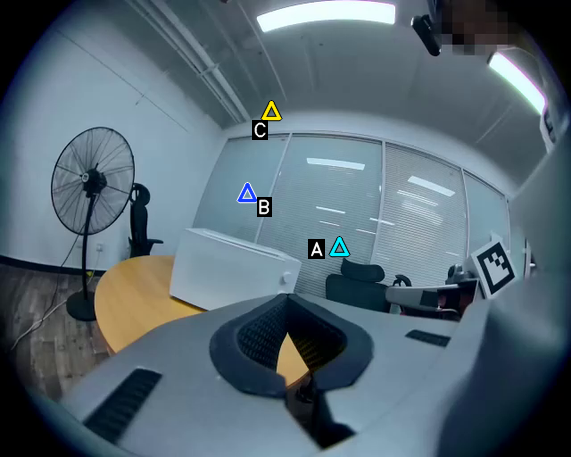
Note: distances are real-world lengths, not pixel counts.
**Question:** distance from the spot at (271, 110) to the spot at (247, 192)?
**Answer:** Approx. 1.44 metres.

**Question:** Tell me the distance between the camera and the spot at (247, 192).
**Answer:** Approx. 1.49 metres.

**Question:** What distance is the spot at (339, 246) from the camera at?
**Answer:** Approx. 1.11 metres.

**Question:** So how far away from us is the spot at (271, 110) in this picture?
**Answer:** Approx. 1.69 metres.

